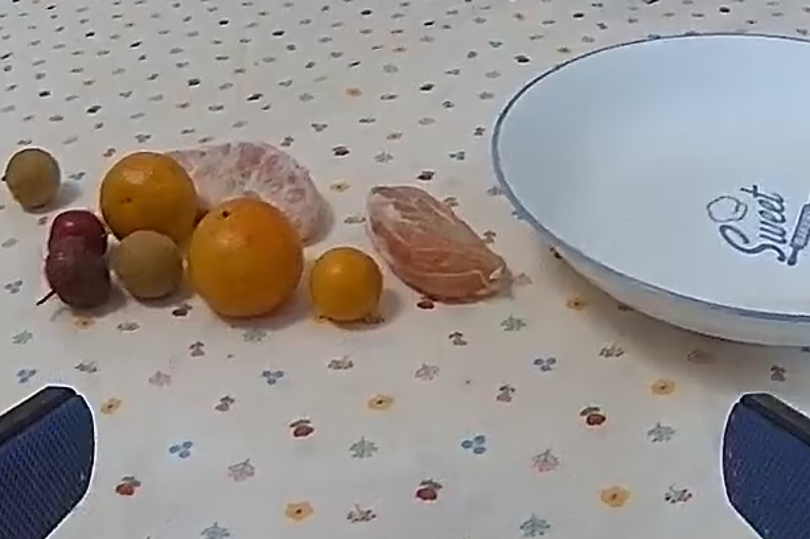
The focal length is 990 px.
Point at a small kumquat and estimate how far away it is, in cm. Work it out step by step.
Location: (346, 283)
Endpoints: (345, 246), (345, 326)
Size in pixels = 326 − 246 = 80 px
Real size ≈ 2.8 cm
Depth = focal length × real size / size in pixels = 990 × 2.8 / 80 = 34.6 cm
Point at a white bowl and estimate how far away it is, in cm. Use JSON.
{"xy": [640, 111], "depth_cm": 42.3}
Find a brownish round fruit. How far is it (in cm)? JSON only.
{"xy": [149, 266], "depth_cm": 35.5}
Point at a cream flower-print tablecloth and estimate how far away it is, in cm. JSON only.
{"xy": [375, 480], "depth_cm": 27.9}
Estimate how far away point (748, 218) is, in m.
0.369
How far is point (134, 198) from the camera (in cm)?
37.5
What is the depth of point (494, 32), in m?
0.563
